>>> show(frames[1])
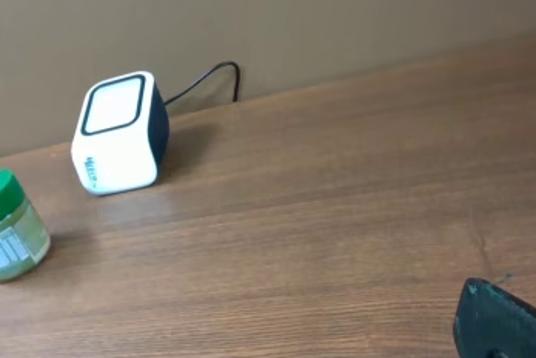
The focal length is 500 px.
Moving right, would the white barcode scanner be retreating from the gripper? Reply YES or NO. NO
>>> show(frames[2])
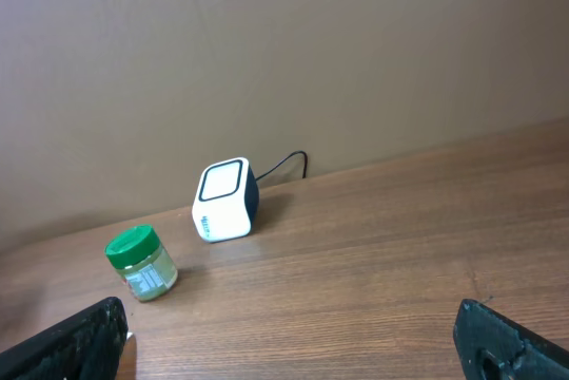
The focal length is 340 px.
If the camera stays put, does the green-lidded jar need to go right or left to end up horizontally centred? right
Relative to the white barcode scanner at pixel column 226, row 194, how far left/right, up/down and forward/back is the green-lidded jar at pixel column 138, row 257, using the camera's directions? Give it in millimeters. left 94 / down 76 / back 96
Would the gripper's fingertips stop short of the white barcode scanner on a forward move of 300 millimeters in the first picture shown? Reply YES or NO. YES
